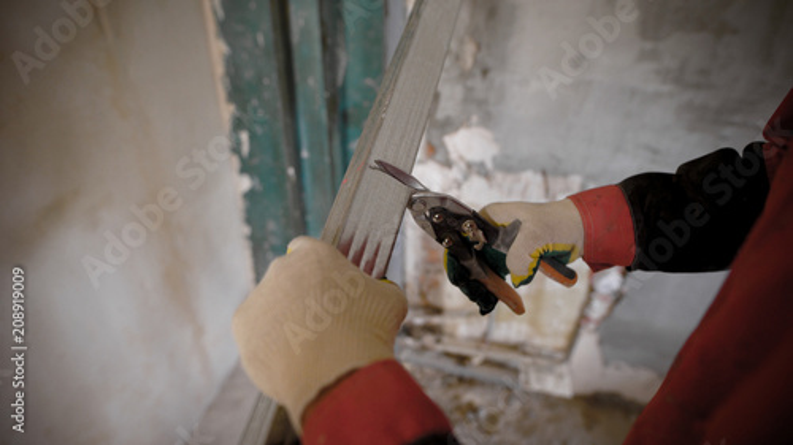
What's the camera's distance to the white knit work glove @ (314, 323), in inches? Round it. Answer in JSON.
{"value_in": 13}
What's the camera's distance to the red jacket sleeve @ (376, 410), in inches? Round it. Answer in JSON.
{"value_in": 12}
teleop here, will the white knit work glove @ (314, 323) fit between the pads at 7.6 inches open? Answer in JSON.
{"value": true}
